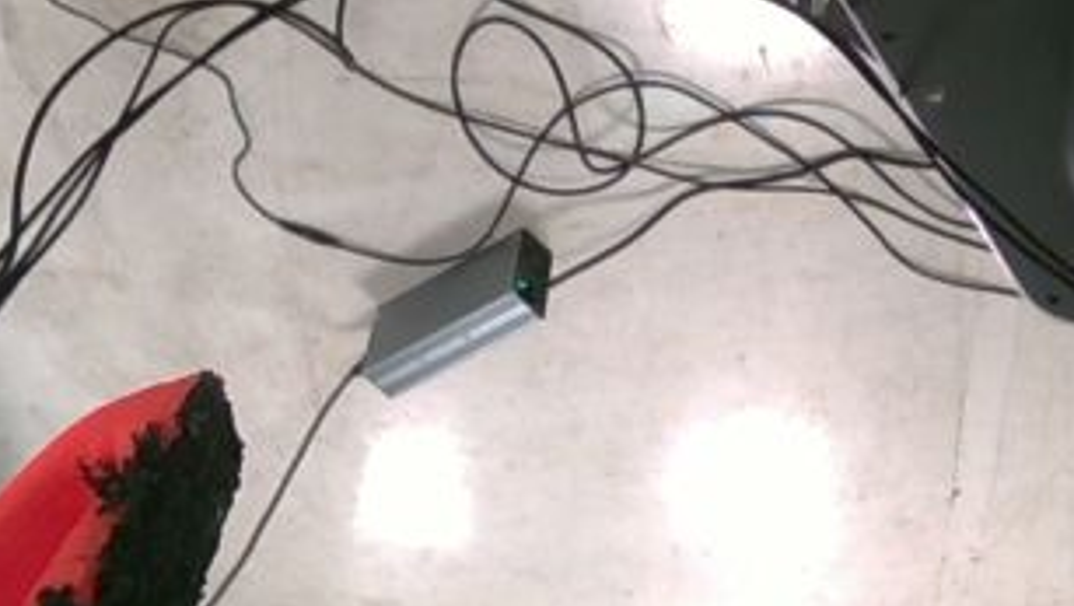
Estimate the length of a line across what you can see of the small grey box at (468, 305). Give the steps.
Real size ~ 21.8 cm
Endpoints: (365, 361), (550, 262)
Size in the image = sqrt((550 - 365)**2 + (361 - 262)**2) = 210 px
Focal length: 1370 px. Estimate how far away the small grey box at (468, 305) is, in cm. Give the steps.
Depth = focal length * real size / size in the image = 1370 * 21.8 / 210 = 142.2 cm
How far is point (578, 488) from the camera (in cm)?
167.0
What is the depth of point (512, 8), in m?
1.268
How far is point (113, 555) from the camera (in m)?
0.078
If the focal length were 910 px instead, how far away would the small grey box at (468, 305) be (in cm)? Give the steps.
Depth = focal length * real size / size in the image = 910 * 21.8 / 210 = 94.5 cm
